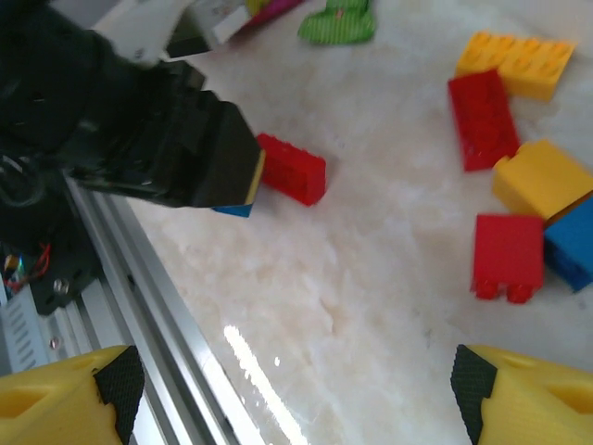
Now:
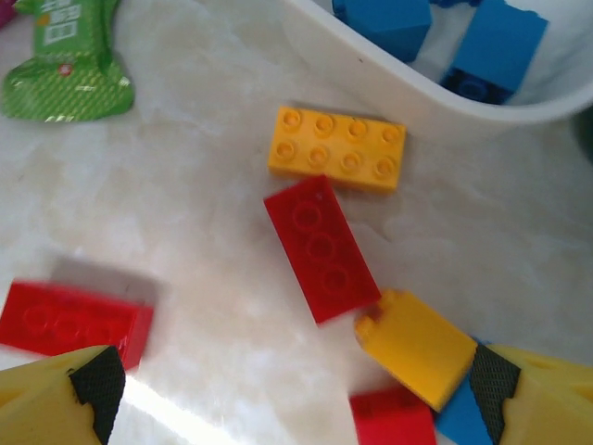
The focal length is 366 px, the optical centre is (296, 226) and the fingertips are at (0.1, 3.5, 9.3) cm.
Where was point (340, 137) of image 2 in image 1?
[517, 49]
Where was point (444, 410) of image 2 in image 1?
[555, 219]
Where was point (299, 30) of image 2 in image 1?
out of view
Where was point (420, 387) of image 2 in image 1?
[536, 197]
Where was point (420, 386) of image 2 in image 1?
[536, 196]
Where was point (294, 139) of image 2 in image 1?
[481, 48]
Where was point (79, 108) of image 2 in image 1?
[339, 36]
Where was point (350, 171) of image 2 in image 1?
[519, 69]
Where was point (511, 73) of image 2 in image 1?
out of view
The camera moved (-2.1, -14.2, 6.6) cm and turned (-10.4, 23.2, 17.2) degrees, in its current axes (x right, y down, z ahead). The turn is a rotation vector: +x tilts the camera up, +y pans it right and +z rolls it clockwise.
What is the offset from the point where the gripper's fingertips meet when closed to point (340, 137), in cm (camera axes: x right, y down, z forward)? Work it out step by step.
In image 1: (517, 49)
Lens distortion: small
Without the rotation = (517, 49) rotated by (10.4, -23.2, -17.2) degrees = (294, -51)
Shift in y = -51 - 137 = -188 px
Pixels from centre = -51 - 226 = -277 px
Depth = (focal length * move down - pixels from centre * move ahead) / shift = (366 * (-14.2) - (-277) * 6.6) / (-188) = (-5197.2 - (-1828.2)) / (-188) = -3369 / (-188) = 17.9 cm
Right of the camera = (x - centre x) * depth / focal length = (340 - 296) * 17.9 / 366 = 2.2 cm
Down from the camera = (y - centre y) * depth / focal length = (137 - 226) * 17.9 / 366 = -4.4 cm
From the fingertips = (right, down, depth) - fingertips = (2.2, -4.4, 17.9) - (0.1, 3.5, 9.3) = (2.1, -7.9, 8.6) cm
Is that point where the fingertips would close? no
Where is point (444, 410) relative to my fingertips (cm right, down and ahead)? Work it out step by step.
In image 1: (555, 219)
Lens distortion: small
Without the rotation = (555, 219) rotated by (10.4, -23.2, -17.2) degrees = (360, 112)
Shift in y = 112 - 410 = -298 px
Pixels from centre = 112 - 226 = -114 px
Depth = (focal length * move down - pixels from centre * move ahead) / shift = (366 * (-14.2) - (-114) * 6.6) / (-298) = (-5197.2 - (-752.4)) / (-298) = -4444.8 / (-298) = 14.9 cm
Right of the camera = (x - centre x) * depth / focal length = (444 - 296) * 14.9 / 366 = 6.0 cm
Down from the camera = (y - centre y) * depth / focal length = (410 - 226) * 14.9 / 366 = 7.5 cm
From the fingertips = (right, down, depth) - fingertips = (6.0, 7.5, 14.9) - (0.1, 3.5, 9.3) = (5.9, 4.0, 5.6) cm
Is that point where the fingertips would close? no
